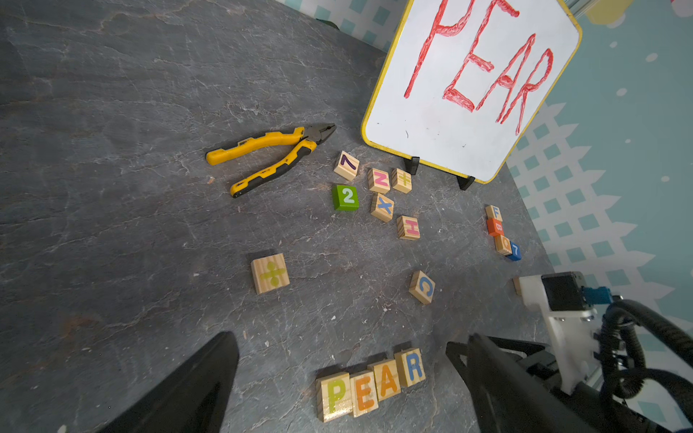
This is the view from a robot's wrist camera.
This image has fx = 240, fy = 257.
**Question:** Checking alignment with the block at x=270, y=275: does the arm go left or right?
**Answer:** Left.

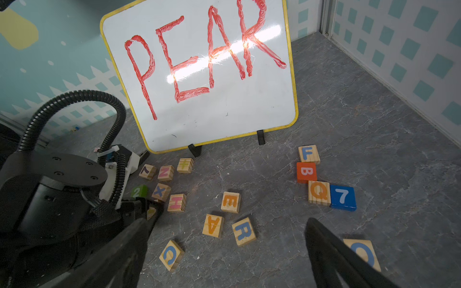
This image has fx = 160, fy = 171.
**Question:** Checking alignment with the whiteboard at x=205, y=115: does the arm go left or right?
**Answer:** Left.

